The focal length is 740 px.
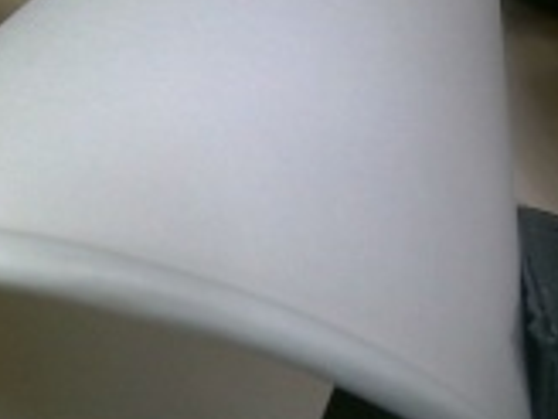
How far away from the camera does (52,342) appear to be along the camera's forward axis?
12.8cm

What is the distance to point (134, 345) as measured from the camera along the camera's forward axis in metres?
0.137

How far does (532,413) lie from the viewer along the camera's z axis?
7.4cm

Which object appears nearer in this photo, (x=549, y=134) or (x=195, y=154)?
(x=195, y=154)

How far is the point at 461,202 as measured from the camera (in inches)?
3.12

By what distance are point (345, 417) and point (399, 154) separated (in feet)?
0.088

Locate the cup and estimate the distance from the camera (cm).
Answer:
[171,158], 6.6 cm

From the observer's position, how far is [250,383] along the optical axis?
0.140 m

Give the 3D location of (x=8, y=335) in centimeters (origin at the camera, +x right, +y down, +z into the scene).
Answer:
(-4.0, 1.9, 12.1)

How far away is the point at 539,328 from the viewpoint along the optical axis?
76 mm

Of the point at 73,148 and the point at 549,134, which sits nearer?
the point at 73,148

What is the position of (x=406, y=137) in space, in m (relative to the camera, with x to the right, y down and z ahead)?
(0.014, -0.008, 0.078)

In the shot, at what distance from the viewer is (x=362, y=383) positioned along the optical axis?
0.196 ft

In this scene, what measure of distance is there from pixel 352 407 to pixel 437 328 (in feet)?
0.036

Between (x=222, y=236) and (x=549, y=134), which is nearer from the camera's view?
(x=222, y=236)

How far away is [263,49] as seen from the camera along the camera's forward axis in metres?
0.078

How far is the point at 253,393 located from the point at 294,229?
0.081 metres
